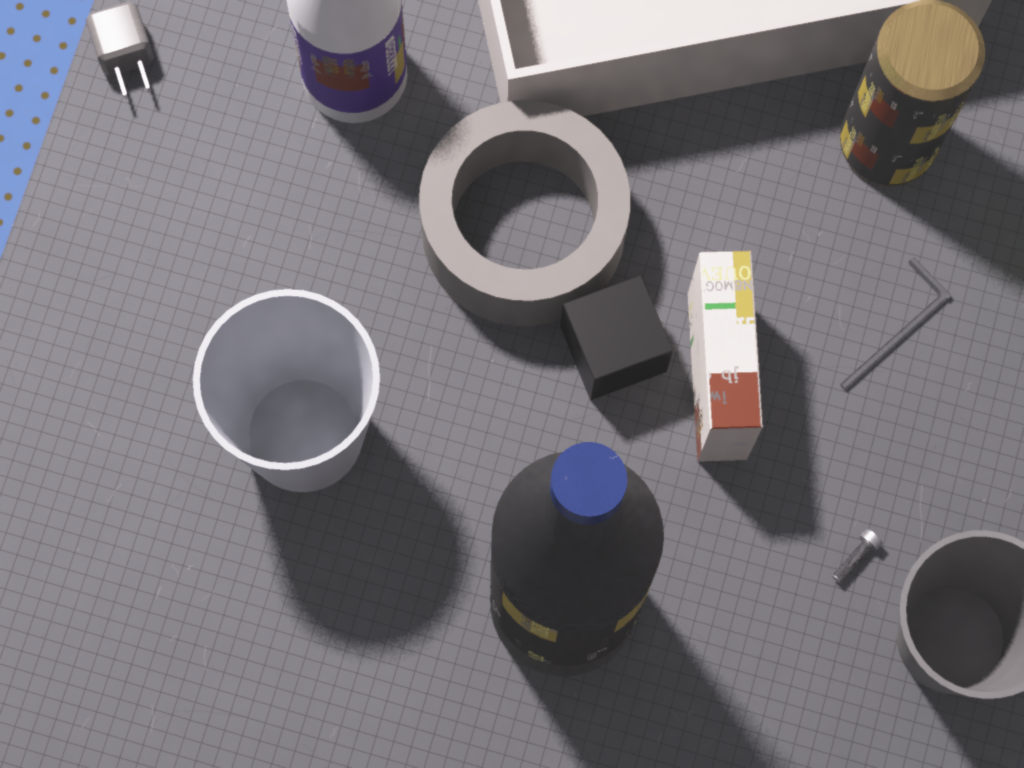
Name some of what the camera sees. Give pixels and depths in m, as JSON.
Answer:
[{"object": "plug", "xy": [120, 40], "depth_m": 1.277}, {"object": "hex key", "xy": [904, 330], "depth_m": 1.267}]

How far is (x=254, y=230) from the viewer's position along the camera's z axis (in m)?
1.281

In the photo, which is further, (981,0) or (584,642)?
(981,0)

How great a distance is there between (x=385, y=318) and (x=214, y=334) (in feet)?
0.472

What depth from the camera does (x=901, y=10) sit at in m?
1.174

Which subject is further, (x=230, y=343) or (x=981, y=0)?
(x=981, y=0)

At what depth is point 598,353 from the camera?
1.221 meters

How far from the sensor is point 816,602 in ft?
4.048

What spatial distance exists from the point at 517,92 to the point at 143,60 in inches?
8.23

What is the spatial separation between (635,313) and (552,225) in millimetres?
86

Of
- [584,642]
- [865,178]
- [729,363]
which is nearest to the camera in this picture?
[584,642]

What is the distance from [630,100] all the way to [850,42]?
121mm

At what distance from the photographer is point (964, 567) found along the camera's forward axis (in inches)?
47.33

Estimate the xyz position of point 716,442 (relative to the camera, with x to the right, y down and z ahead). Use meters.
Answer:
(0.103, 0.030, 1.209)

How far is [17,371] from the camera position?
1259mm

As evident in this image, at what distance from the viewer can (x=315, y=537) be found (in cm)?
123.9

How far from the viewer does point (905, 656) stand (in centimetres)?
119.1

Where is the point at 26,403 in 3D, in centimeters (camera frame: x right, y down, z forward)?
(-25.5, 1.0, 125.5)
